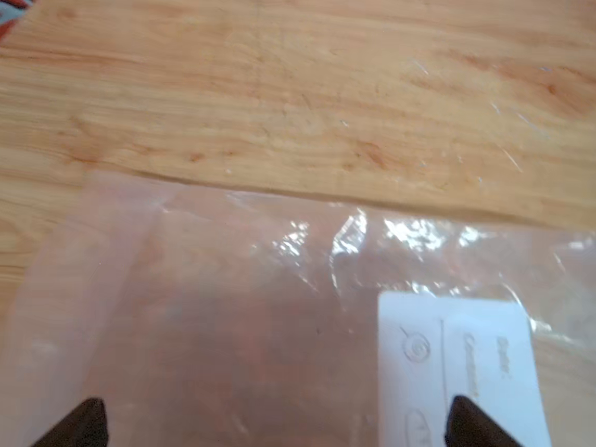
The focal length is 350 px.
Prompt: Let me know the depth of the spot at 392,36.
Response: 29.7 cm

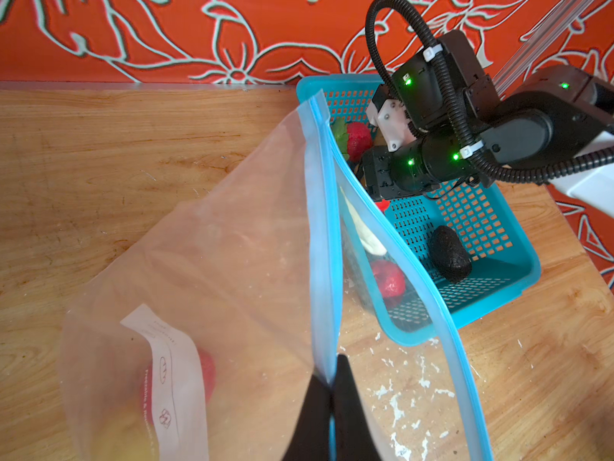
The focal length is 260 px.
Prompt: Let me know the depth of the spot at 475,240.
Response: 39.8 cm

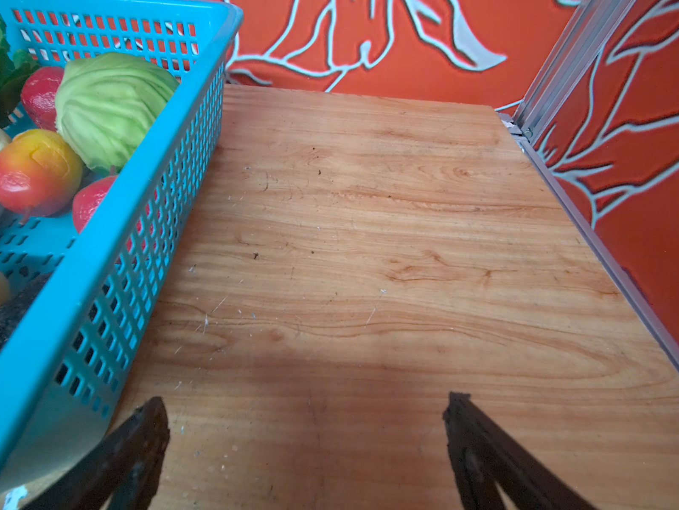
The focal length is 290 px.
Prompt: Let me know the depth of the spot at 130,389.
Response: 15.0 cm

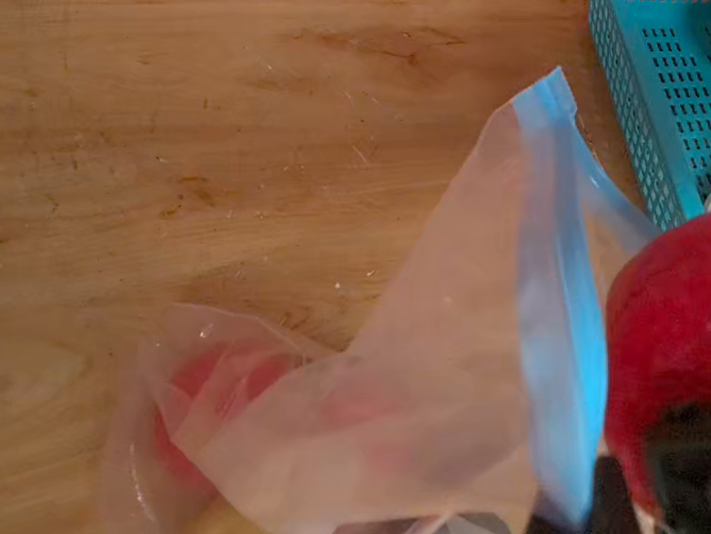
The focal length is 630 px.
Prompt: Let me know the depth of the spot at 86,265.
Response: 41.3 cm

